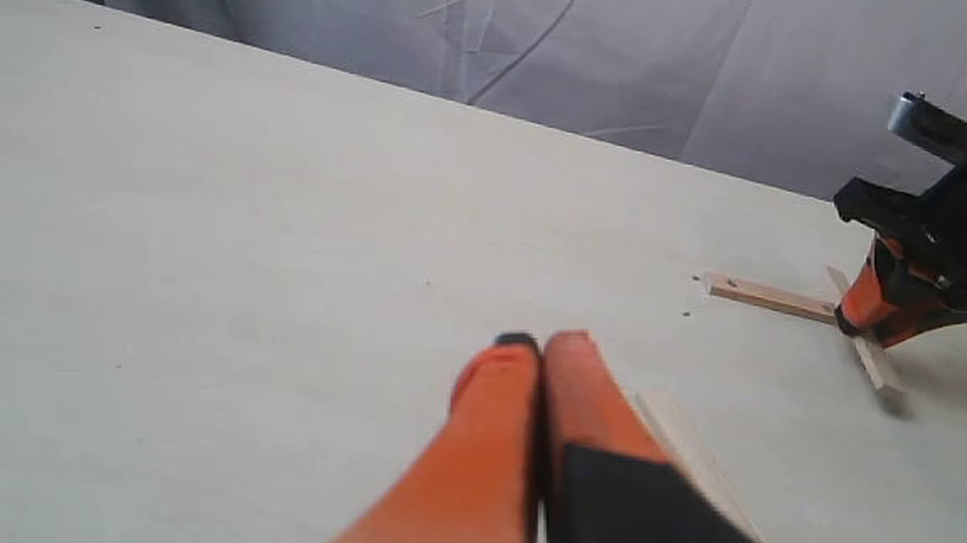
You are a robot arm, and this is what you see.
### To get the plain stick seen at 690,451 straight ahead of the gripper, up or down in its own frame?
down

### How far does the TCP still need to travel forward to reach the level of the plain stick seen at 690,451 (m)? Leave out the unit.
0.241

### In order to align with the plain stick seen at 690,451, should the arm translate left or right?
right

